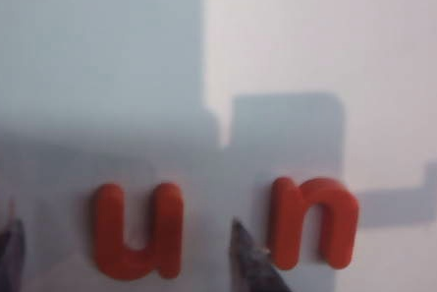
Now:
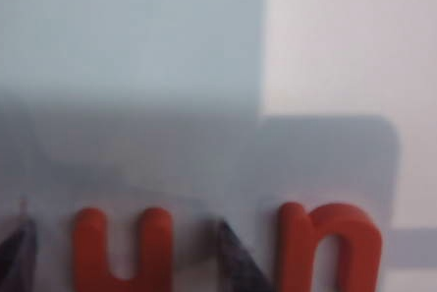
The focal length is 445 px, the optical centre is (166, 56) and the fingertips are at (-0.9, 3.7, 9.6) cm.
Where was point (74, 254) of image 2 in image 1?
[95, 226]
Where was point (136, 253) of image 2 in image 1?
[150, 225]
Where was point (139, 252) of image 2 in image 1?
[153, 225]
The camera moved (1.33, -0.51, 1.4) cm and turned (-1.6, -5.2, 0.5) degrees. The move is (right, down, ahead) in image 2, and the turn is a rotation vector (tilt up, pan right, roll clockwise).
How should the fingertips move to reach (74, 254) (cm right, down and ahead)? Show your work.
In image 1: (95, 226)
Lens distortion: small
With the camera's turn undone = (95, 226) rotated by (1.6, 5.2, -0.5) degrees = (138, 211)
Parallax in x = 138 - 74 = 64 px
Pixels from centre = 138 - 166 = -28 px
Depth = (focal length * move right - pixels from centre * move ahead) / parallax = (445 * 1.33 - (-28) * 1.4) / 64 = (591.85 - (-39.2)) / 64 = 631.05 / 64 = 9.9 cm
Right of the camera = (x - centre x) * depth / focal length = (74 - 166) * 9.9 / 445 = -2.0 cm
Down from the camera = (y - centre y) * depth / focal length = (254 - 56) * 9.9 / 445 = 4.4 cm
From the fingertips = (right, down, depth) - fingertips = (-2.0, 4.4, 9.9) - (-0.9, 3.7, 9.6) = (-1.1, 0.7, 0.3) cm
Is that point where the fingertips would close? yes
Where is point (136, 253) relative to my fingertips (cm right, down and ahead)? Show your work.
In image 1: (150, 225)
Lens distortion: small
With the camera's turn undone = (150, 225) rotated by (1.6, 5.2, -0.5) degrees = (192, 211)
Parallax in x = 192 - 136 = 56 px
Pixels from centre = 192 - 166 = 26 px
Depth = (focal length * move right - pixels from centre * move ahead) / parallax = (445 * 1.33 - 26 * 1.4) / 56 = (591.85 - 36.4) / 56 = 555.45 / 56 = 9.9 cm
Right of the camera = (x - centre x) * depth / focal length = (136 - 166) * 9.9 / 445 = -0.7 cm
Down from the camera = (y - centre y) * depth / focal length = (253 - 56) * 9.9 / 445 = 4.4 cm
From the fingertips = (right, down, depth) - fingertips = (-0.7, 4.4, 9.9) - (-0.9, 3.7, 9.6) = (0.2, 0.7, 0.3) cm
Is that point where the fingertips would close? yes
